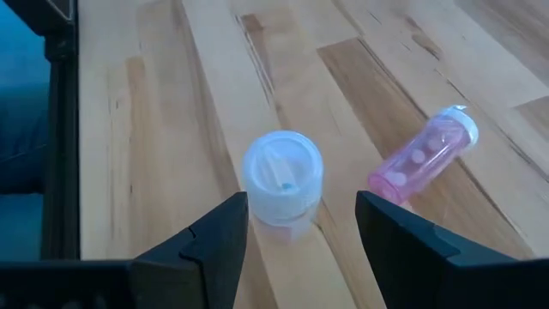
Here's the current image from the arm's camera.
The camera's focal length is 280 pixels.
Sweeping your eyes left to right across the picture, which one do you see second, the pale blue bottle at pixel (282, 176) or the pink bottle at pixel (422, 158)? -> the pink bottle
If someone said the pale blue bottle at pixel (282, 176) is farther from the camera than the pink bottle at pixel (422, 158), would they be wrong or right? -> wrong
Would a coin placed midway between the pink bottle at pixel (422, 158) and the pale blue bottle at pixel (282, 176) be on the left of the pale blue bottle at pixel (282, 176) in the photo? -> no
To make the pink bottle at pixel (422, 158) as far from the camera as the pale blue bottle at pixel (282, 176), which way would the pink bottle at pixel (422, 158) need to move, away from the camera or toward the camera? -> toward the camera
